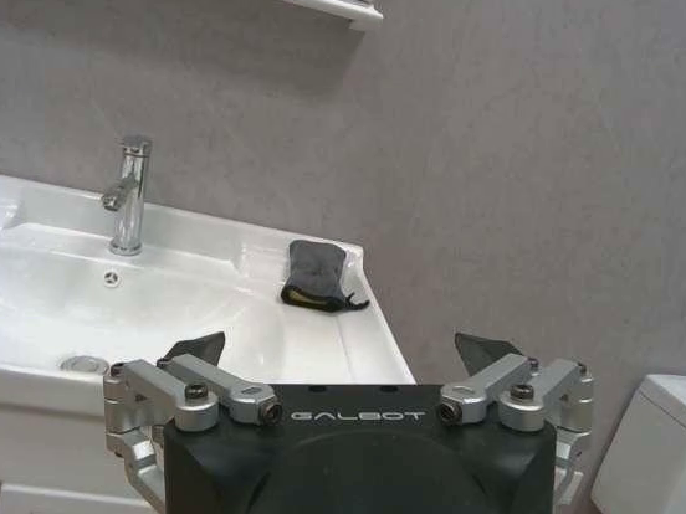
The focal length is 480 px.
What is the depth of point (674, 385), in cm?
95.9
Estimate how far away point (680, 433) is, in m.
0.889
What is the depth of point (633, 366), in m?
1.001
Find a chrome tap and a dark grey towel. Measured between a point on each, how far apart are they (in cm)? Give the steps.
Chrome tap: at (122, 199), depth ≈ 66.0 cm
Dark grey towel: at (313, 288), depth ≈ 70.8 cm
Difference in the image plane ≈ 29.2 cm
Depth difference = 70.8 - 66.0 = 4.8 cm
Straight-line distance = sqrt(difference in the image plane^2 + depth difference^2) = sqrt(29.2^2 + 4.8^2) = 29.6 cm
